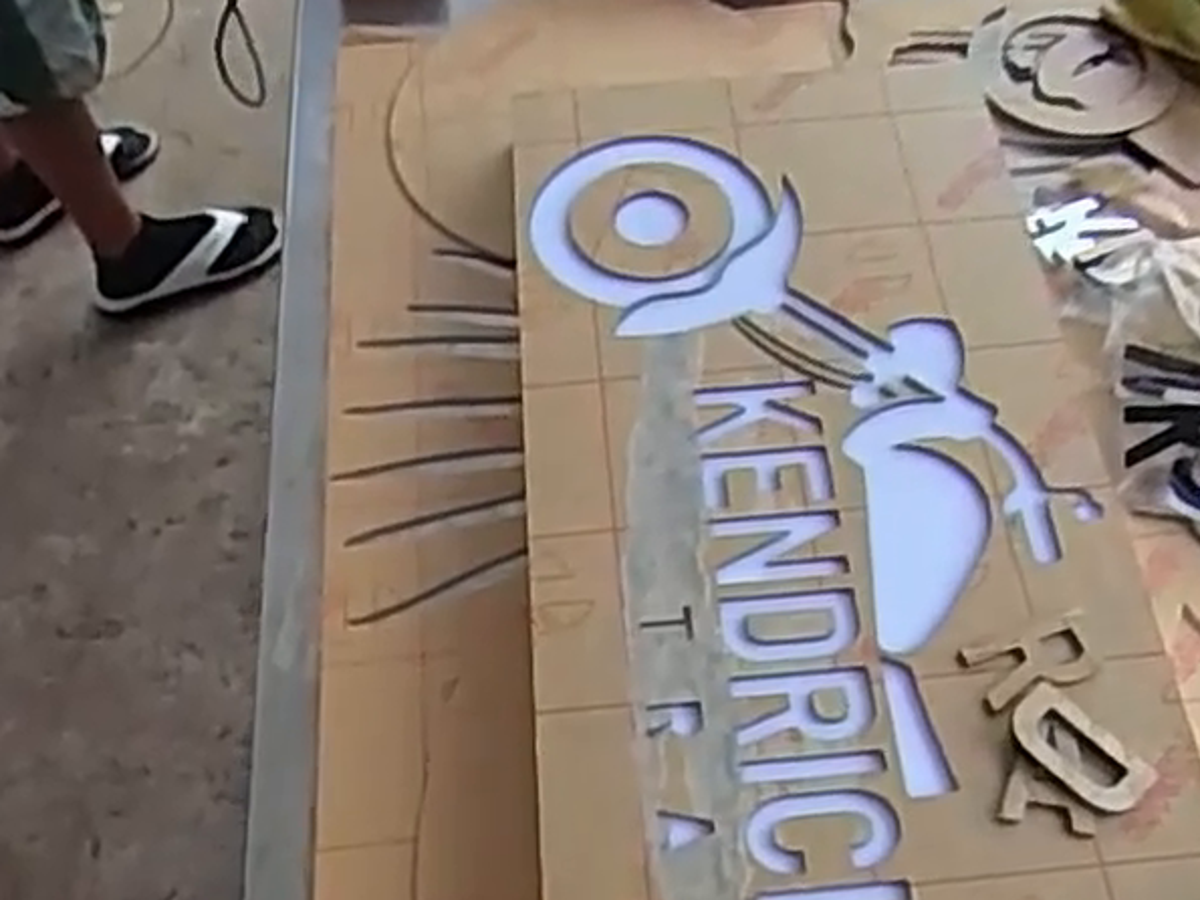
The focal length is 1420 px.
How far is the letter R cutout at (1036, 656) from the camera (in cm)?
67.7
